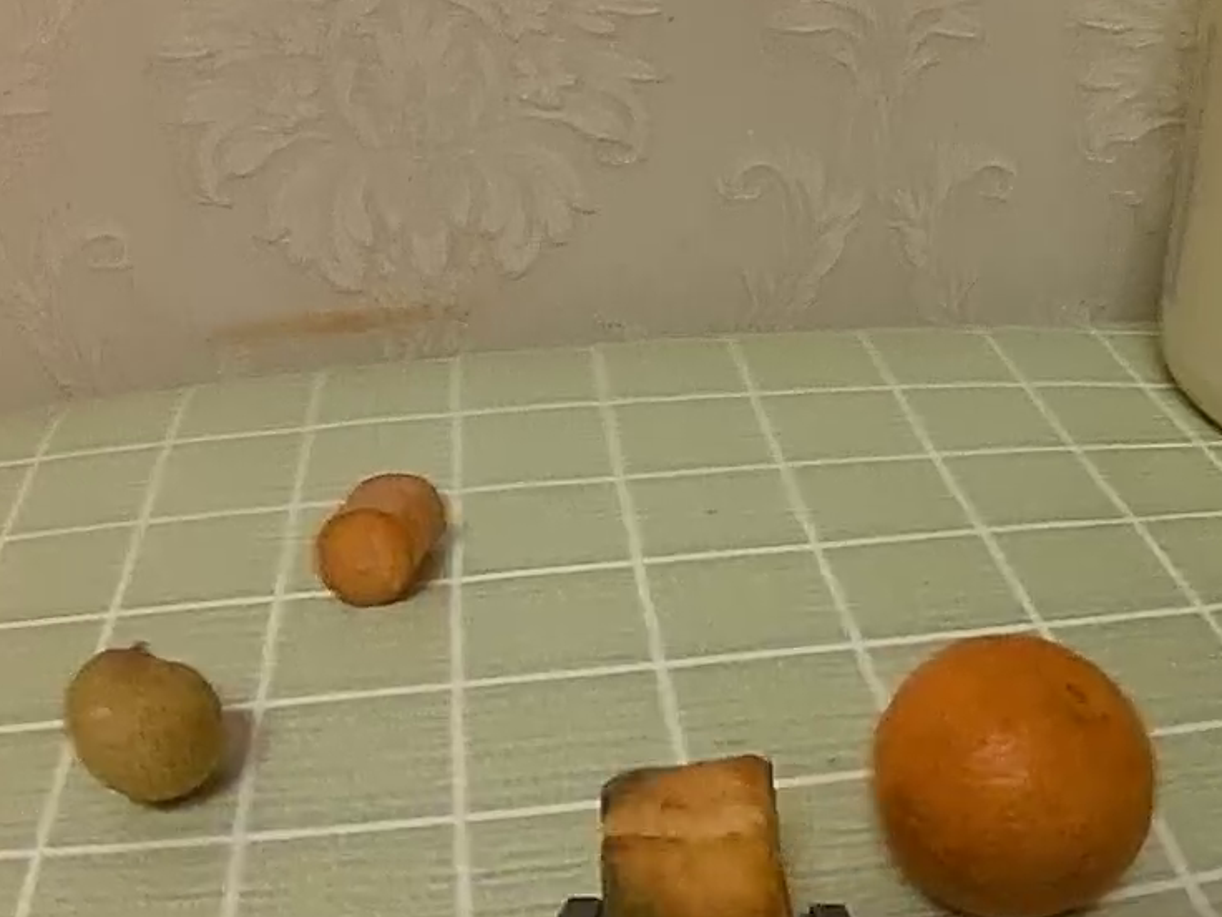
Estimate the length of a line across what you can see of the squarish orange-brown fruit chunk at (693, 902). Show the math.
Real span ≈ 2.0 cm
Opposite edges: (607, 916), (789, 887)
Span in the image = √((789 − 607)² + (916 − 887)²) = 184 px
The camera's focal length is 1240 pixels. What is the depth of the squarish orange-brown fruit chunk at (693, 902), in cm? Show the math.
Distance from the camera = focal length × real span / span in the image = 1240 × 2.0 / 184 = 13.5 cm
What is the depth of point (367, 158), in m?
0.316
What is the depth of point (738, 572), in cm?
25.2
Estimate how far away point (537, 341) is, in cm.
35.8
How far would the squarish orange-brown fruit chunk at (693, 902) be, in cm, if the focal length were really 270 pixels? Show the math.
Distance from the camera = focal length × real span / span in the image = 270 × 2.0 / 184 = 2.9 cm
